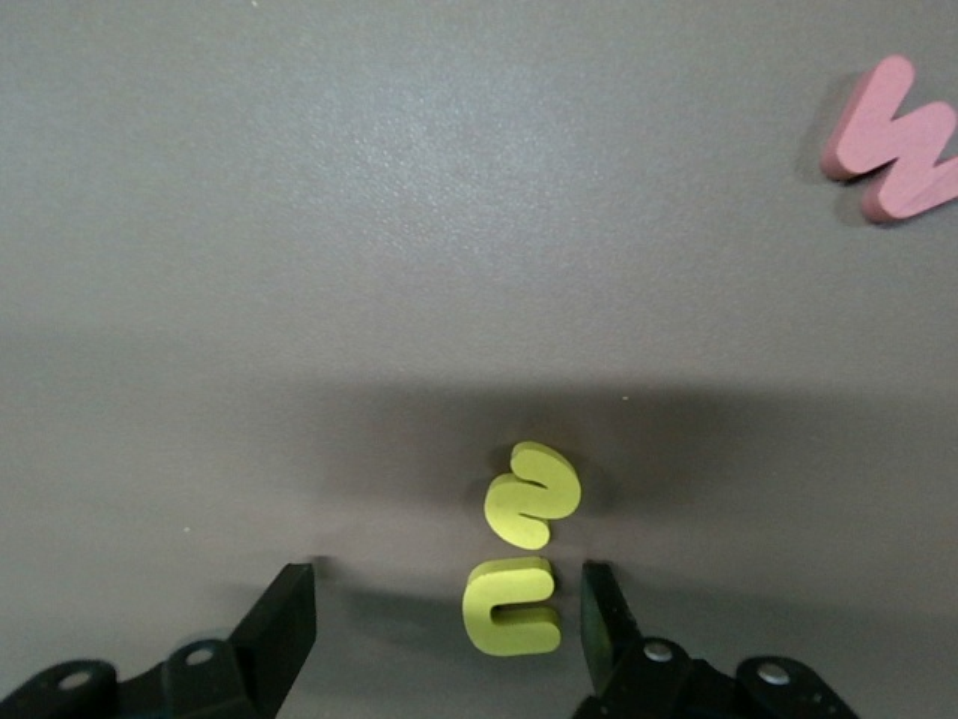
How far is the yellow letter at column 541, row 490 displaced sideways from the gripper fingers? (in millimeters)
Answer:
right 25 millimeters
